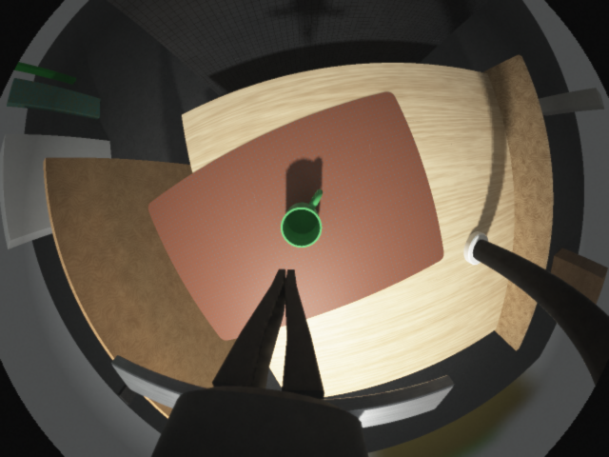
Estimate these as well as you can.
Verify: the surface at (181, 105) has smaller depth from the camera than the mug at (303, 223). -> No
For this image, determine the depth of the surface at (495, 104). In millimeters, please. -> 340 mm
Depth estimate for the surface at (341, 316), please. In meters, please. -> 0.472 m
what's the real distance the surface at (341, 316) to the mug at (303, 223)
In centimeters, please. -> 25.3 cm
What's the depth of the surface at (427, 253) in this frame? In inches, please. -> 17.1 in
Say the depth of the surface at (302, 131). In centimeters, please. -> 37.9 cm
